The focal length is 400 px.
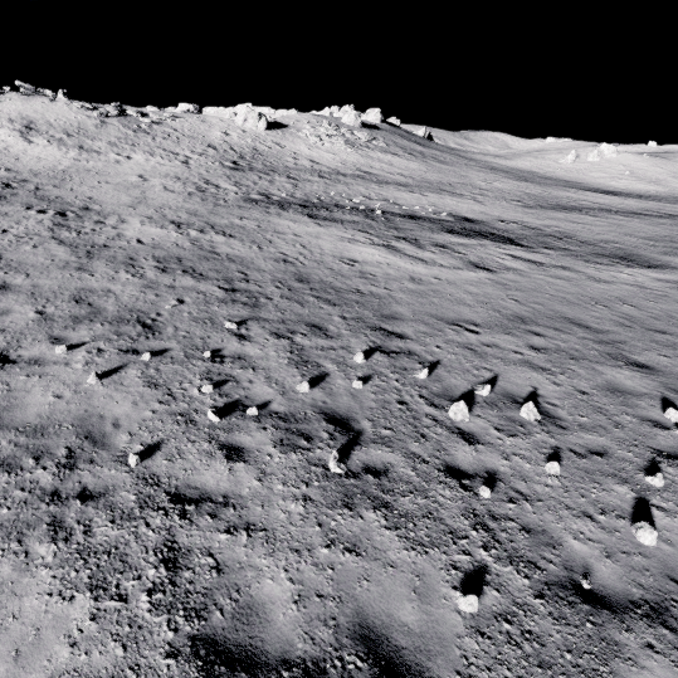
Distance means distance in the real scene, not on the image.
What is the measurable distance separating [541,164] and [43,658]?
301 ft

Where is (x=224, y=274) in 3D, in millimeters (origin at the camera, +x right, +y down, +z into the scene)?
(-3921, -2183, 14069)

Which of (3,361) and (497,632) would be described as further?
(3,361)

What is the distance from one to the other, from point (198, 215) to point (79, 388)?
1603cm

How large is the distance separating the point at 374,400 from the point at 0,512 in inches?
234

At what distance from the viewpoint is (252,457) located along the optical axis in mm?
6434

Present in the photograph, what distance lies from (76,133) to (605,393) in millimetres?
48257

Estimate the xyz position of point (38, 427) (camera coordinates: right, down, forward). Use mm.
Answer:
(-5022, 1484, 6797)

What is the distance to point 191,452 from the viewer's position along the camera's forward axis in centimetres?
646

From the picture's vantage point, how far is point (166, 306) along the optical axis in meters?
11.3

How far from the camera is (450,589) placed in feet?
15.3

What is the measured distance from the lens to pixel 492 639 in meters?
4.18

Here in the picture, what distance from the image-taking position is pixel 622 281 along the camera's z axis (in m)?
16.9

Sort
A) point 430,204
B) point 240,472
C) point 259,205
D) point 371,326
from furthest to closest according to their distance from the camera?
point 430,204
point 259,205
point 371,326
point 240,472

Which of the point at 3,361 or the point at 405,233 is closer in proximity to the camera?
the point at 3,361

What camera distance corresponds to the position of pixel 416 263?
17.2 meters

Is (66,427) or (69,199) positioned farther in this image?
(69,199)

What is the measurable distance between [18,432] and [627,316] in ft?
53.9

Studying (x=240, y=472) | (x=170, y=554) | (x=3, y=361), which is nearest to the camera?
(x=170, y=554)

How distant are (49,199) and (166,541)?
23.9 meters

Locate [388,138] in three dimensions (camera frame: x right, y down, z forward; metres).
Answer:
(7.94, -31.89, 65.82)

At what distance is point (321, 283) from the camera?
14.0 metres

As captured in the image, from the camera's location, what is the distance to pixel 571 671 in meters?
3.94
